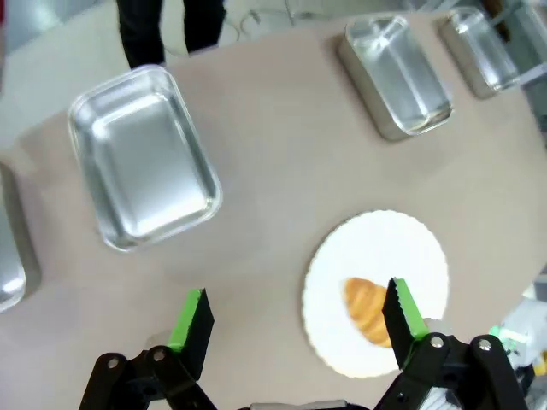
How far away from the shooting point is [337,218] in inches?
15.28

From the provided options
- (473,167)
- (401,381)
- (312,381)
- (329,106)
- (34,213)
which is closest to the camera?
(401,381)

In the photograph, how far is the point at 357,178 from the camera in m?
0.400

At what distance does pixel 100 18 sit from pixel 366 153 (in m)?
1.565

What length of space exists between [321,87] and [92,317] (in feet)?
1.376

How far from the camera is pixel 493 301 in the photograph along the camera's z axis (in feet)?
1.443

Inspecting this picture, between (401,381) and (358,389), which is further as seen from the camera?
(358,389)

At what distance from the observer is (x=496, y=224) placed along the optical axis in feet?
1.493

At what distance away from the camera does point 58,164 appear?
0.318 meters

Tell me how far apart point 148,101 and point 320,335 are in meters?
0.354

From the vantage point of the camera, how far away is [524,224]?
18.76 inches

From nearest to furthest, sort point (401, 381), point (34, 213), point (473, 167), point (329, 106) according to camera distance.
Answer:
point (401, 381) < point (34, 213) < point (329, 106) < point (473, 167)

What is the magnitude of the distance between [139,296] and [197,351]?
250 millimetres

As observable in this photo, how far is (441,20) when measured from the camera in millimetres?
469

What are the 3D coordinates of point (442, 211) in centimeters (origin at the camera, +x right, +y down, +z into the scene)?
(25.8, 0.3, 42.7)

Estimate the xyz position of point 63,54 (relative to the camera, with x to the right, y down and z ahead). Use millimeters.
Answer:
(-1033, -765, 1139)

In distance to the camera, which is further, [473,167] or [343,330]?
[473,167]

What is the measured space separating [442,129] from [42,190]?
59.0 cm

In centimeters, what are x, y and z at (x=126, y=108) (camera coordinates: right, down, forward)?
(-17.7, -12.2, 33.3)

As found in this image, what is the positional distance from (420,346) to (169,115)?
351 mm

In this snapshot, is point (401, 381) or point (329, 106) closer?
point (401, 381)

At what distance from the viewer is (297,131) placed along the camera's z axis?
0.388 m

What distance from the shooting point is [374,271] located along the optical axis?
0.385 m
